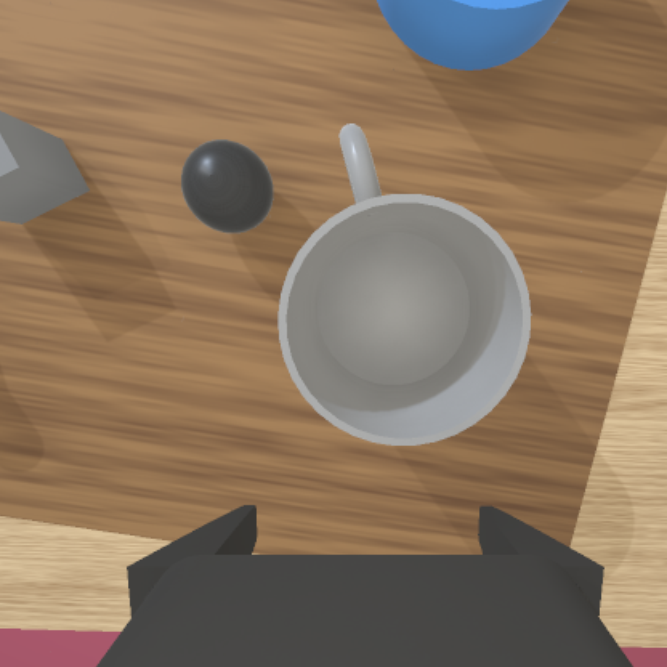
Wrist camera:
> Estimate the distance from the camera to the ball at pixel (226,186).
0.190 m.
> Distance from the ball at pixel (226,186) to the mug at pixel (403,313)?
0.108 m.
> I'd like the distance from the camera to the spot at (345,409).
0.167 m.
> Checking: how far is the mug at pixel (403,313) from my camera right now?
0.226 m.
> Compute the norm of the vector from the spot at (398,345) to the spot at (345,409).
0.074 m.
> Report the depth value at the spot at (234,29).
0.222 m.
